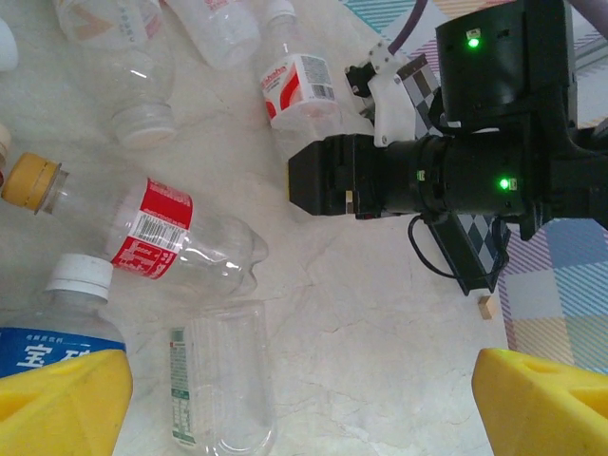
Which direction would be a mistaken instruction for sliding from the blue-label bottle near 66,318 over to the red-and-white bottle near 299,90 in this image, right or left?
Left
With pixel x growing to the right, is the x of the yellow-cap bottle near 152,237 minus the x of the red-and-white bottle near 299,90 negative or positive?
Negative
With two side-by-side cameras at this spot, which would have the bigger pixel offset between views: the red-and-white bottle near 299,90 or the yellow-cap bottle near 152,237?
The yellow-cap bottle
